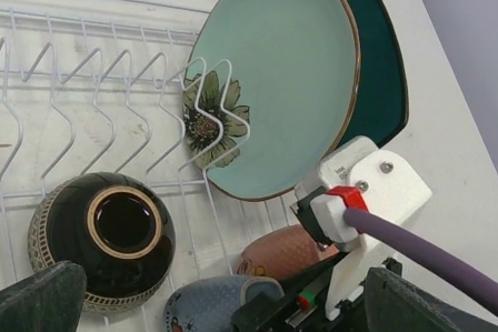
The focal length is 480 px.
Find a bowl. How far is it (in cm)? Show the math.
Position in the image: (101, 222)
Opposite edges: (47, 194), (160, 284)
Size in pixels = sqrt((160 - 47)^2 + (284 - 194)^2) = 144 px
Real size ≈ 10.5 cm
Distance = focal length * real size / size in pixels = 480 * 10.5 / 144 = 35.0 cm
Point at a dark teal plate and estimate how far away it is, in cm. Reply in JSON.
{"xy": [380, 113], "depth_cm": 37.5}
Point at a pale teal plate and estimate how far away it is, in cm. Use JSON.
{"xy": [278, 28], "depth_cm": 40.3}
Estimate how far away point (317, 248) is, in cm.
35.9
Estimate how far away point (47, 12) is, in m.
0.454
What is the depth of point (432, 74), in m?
0.763
